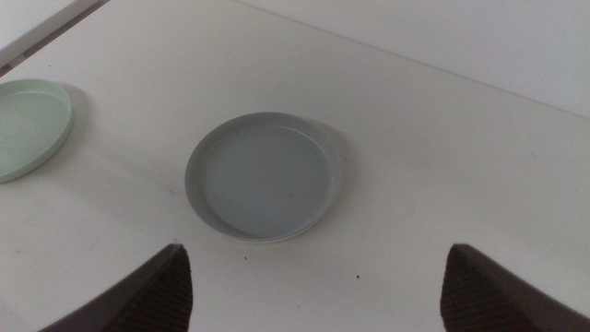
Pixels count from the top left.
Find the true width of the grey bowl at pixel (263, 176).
18.4 cm
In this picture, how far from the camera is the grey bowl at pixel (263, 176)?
51.0 cm
